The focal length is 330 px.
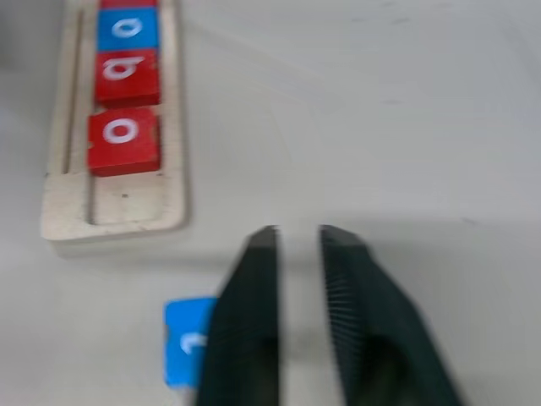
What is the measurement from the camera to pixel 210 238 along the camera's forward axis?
14.7 cm

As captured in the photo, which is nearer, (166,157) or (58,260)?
(58,260)

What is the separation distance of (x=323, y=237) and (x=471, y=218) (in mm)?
111

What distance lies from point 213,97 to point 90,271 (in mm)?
104

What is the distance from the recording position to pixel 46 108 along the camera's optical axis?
6.59 inches

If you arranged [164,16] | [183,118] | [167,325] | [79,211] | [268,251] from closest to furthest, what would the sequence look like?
[268,251] < [167,325] < [79,211] < [183,118] < [164,16]

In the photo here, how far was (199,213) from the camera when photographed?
0.15 metres

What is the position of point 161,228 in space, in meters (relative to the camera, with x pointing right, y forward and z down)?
(-0.046, 0.146, 0.011)

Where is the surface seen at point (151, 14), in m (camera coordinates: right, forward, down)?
(-0.064, 0.185, -0.105)

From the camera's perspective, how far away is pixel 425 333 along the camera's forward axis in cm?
6.3

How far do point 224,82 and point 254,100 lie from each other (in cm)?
2.0

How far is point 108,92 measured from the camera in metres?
0.16

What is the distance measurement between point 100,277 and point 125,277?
0.034 feet

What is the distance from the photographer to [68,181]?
0.495 feet

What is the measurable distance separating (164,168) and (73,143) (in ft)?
0.15

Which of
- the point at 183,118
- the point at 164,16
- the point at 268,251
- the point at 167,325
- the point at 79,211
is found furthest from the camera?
the point at 164,16

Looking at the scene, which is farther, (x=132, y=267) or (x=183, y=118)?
(x=183, y=118)

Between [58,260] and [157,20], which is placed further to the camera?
[157,20]

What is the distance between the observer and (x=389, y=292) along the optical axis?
69mm

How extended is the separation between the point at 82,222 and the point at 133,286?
37 mm

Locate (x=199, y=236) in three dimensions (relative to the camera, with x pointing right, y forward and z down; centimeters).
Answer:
(-2.9, 14.7, 1.5)

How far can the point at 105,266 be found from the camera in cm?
13.9

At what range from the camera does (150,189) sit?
0.15 m
